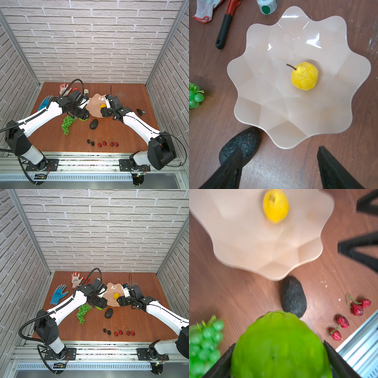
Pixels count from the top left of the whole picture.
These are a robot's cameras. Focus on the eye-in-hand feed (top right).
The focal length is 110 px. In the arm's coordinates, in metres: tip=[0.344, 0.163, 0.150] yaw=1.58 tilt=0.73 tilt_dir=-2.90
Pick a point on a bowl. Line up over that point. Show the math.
Bowl: pixel (298, 122)
Going straight down, the gripper lands at: (289, 138)
Error right in the image ≈ 0.014 m
Error up in the image ≈ 0.023 m
Image right, in the arm's axes = (cos(yaw), sin(yaw)) = (cos(1.58), sin(1.58)) = (-0.009, 1.000)
Image up, in the arm's axes = (-sin(yaw), cos(yaw)) = (-1.000, -0.009)
Move = error right × image right + error up × image up = 0.014 × (-0.009, 1.000) + 0.023 × (-1.000, -0.009) = (-0.023, 0.014) m
Goal = tip + move = (0.344, 0.163) + (-0.023, 0.014) = (0.321, 0.177) m
Distance to move = √((-0.023)² + 0.014²) = 0.027 m
Lined up before moving (within 0.02 m)? 0.027 ≥ 0.02, so no
